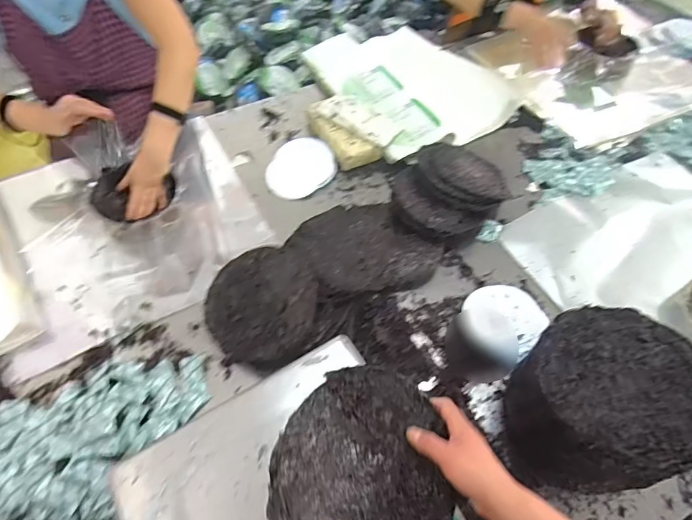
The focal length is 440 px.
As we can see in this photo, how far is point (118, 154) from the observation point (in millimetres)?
921

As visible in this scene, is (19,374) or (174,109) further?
(174,109)

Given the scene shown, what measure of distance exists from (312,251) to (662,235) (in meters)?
0.676

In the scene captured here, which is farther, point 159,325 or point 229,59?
point 229,59

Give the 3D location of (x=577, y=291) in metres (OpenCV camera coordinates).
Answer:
(0.437, 0.060, 0.830)

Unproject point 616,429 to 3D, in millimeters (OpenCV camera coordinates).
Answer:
(309, 194, 503)

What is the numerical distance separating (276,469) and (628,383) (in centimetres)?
42.9

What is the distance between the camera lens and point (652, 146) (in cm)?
104.4

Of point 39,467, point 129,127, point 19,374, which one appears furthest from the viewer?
point 129,127

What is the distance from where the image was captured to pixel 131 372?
729mm

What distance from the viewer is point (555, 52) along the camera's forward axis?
118.3 centimetres

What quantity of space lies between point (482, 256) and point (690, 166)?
1.847ft

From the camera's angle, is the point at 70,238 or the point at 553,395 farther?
the point at 70,238

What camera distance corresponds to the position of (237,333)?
727mm

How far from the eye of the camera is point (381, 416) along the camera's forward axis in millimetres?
510

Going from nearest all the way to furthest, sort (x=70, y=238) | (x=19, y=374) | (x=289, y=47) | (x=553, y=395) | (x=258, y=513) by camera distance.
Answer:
(x=258, y=513) < (x=553, y=395) < (x=19, y=374) < (x=70, y=238) < (x=289, y=47)

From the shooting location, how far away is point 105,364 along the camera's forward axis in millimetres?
744

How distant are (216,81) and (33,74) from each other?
102.4cm

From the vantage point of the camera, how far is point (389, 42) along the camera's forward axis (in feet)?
4.193

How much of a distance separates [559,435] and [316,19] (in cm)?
186.8

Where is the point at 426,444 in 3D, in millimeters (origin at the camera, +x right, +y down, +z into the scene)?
(87, 201, 478)

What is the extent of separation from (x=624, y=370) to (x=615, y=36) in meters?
1.044

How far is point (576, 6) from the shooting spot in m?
1.283
